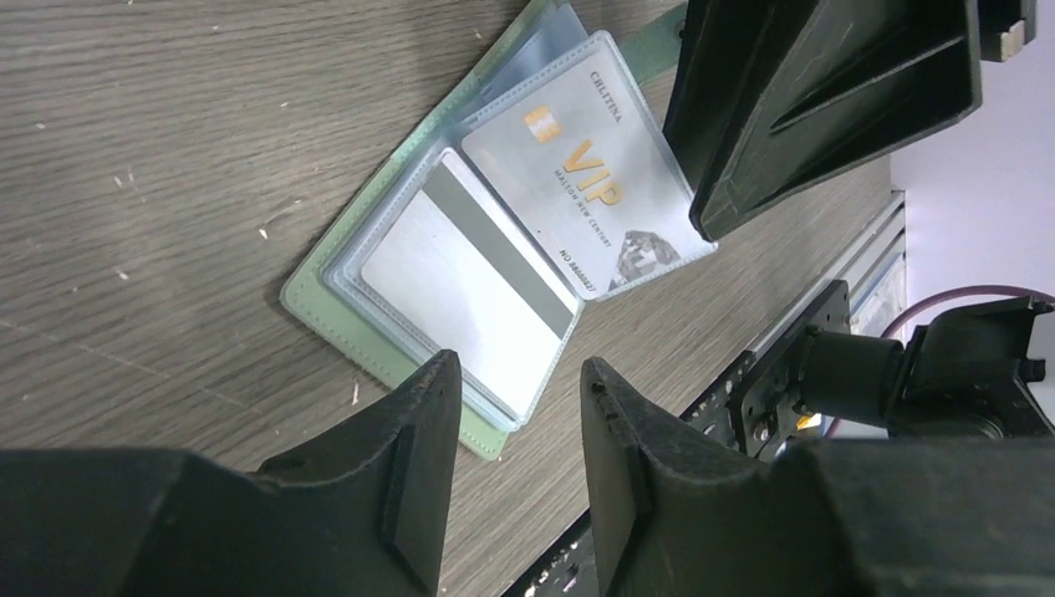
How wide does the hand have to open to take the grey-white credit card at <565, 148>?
In reality, the grey-white credit card at <565, 148> is 5.7 centimetres wide.

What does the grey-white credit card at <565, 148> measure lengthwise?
Taking its longest dimension, the grey-white credit card at <565, 148> measures about 8.2 centimetres.

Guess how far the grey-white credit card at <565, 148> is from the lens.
In this image, the depth of the grey-white credit card at <565, 148> is roughly 17.5 centimetres.

